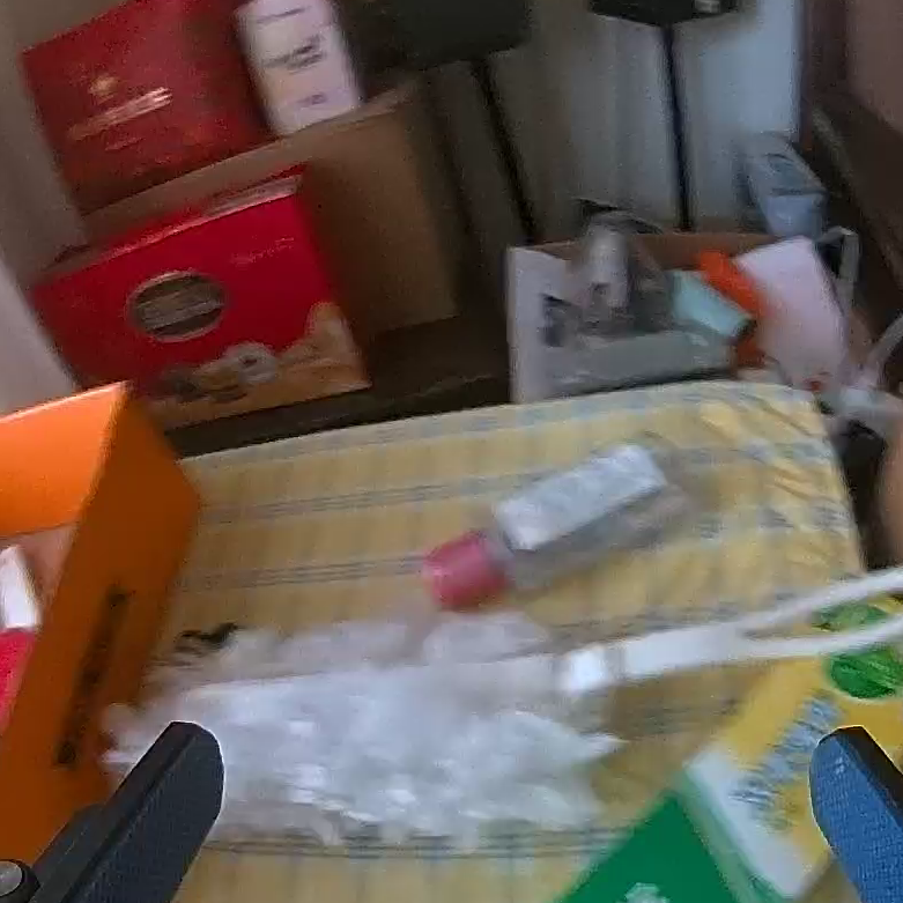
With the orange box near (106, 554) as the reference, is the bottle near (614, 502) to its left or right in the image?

right

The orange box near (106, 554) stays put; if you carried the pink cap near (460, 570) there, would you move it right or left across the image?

left

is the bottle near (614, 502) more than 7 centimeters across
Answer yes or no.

no

